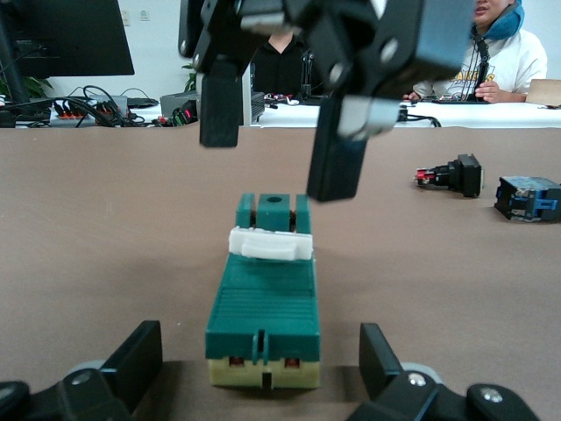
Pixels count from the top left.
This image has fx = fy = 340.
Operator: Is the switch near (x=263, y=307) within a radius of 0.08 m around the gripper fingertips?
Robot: Yes.
